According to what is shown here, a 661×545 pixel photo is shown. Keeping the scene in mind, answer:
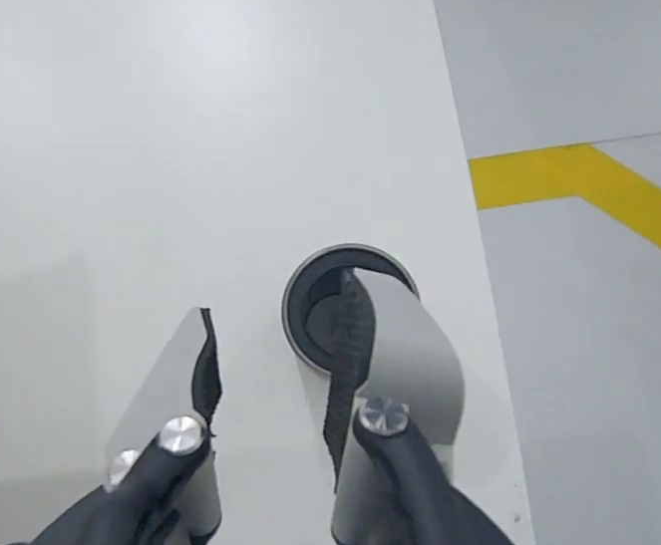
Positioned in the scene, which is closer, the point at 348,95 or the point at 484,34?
the point at 348,95

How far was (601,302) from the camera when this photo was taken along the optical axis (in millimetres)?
850

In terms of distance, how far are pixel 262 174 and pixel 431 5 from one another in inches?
5.42

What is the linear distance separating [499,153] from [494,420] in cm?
77.9

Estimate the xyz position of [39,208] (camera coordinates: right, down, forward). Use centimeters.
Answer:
(-16.3, -3.6, 25.2)

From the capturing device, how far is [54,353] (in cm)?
23.5

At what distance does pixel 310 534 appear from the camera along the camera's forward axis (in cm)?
21.9

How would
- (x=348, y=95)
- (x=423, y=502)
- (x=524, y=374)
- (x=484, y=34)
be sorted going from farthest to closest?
(x=484, y=34) → (x=524, y=374) → (x=348, y=95) → (x=423, y=502)

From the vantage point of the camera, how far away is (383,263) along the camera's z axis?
0.179 metres

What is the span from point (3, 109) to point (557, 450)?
86.5 centimetres

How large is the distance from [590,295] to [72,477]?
0.861 meters

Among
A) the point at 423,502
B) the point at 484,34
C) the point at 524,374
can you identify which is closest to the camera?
the point at 423,502

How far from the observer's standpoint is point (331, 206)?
254 mm

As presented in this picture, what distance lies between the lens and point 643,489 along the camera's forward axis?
77.3 centimetres

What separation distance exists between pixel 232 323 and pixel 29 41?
0.213m

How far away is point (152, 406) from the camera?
9.2 centimetres

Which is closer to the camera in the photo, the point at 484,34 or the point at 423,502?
the point at 423,502

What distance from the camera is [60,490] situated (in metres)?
0.220

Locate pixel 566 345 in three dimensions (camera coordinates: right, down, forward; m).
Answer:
(0.401, 0.124, 0.830)

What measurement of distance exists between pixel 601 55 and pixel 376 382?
1115 millimetres

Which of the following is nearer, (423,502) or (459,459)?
(423,502)

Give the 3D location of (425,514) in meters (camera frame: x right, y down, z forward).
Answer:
(0.014, 0.037, 0.070)

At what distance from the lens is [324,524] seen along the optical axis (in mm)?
220
